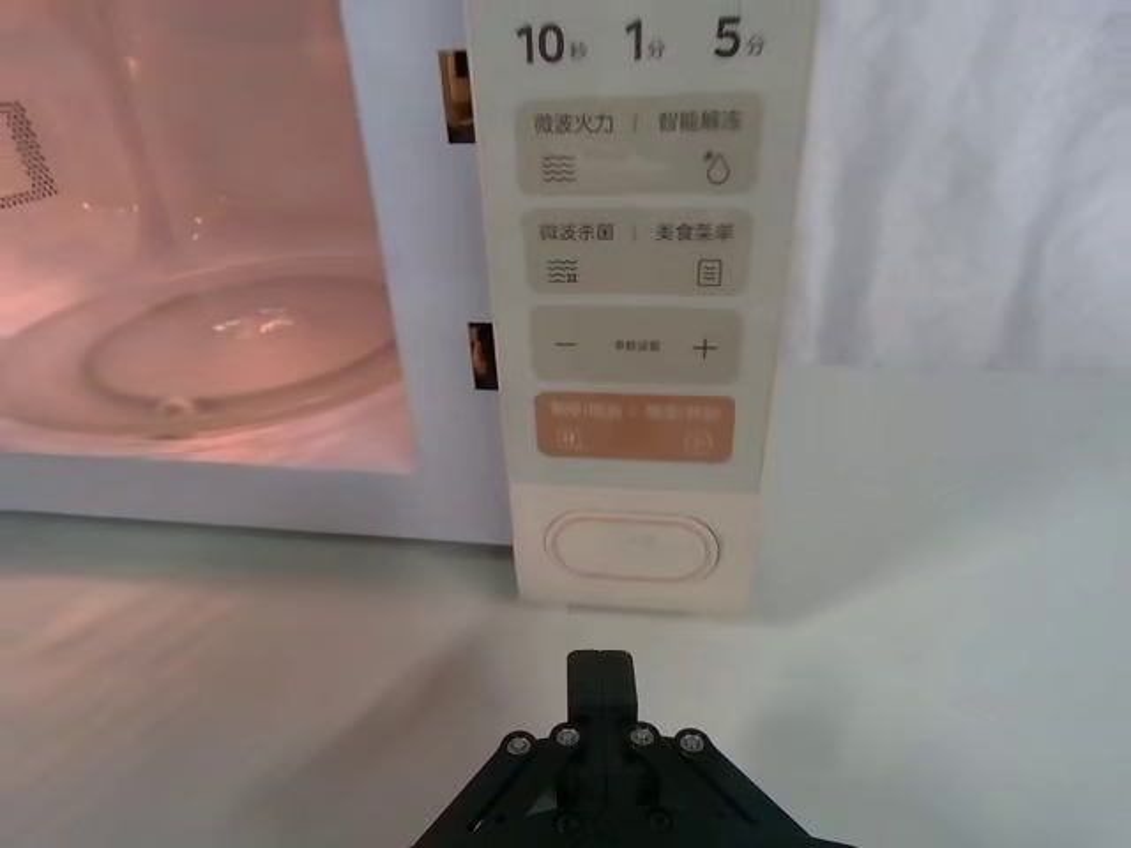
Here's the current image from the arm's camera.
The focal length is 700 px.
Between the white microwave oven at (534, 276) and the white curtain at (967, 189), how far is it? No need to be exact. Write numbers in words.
Forty centimetres
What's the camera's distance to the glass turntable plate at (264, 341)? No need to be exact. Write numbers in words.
Thirty-seven centimetres
